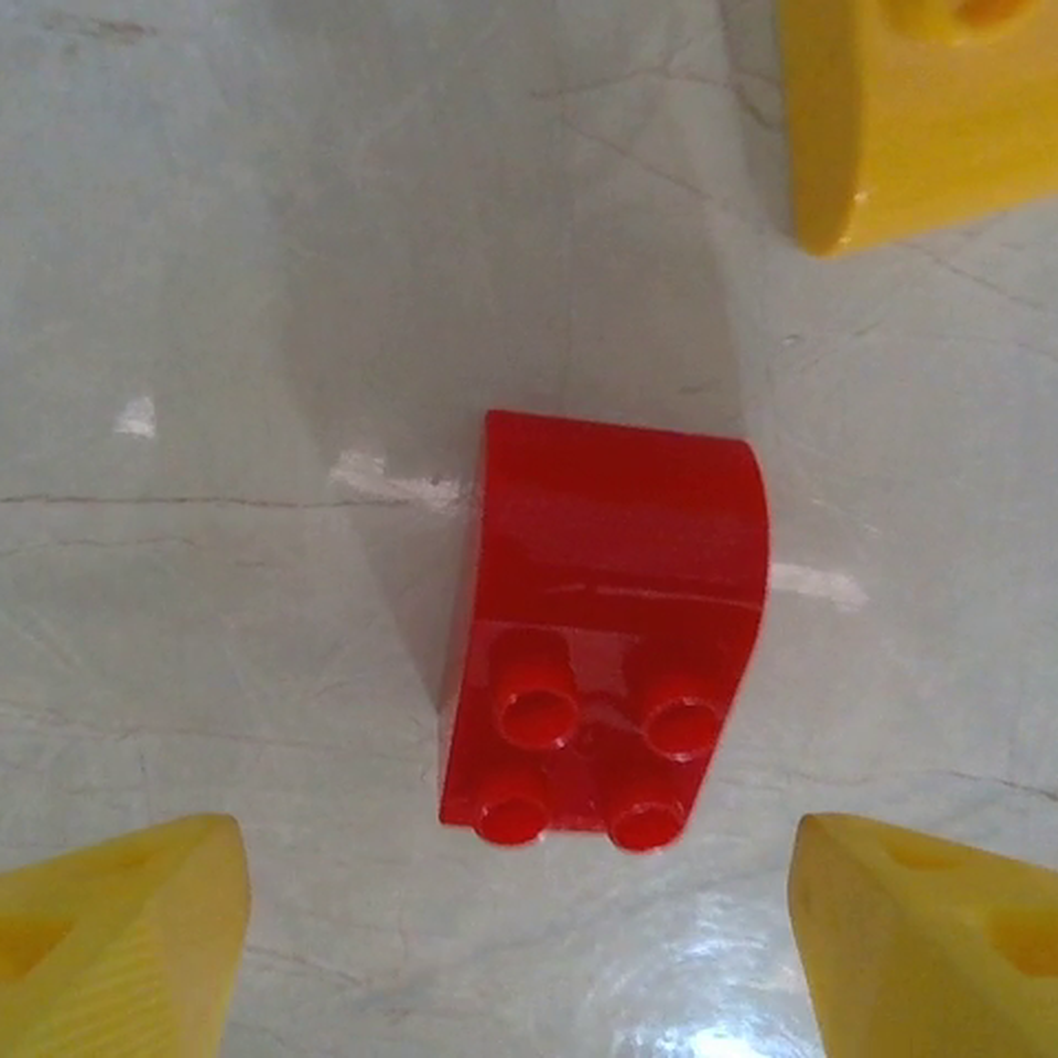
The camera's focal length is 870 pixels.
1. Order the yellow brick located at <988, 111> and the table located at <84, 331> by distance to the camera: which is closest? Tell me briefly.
The yellow brick.
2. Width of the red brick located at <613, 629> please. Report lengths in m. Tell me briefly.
Best guess: 0.031 metres.
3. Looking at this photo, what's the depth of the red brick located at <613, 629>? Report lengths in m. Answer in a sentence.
The camera is 0.091 metres from the red brick located at <613, 629>.
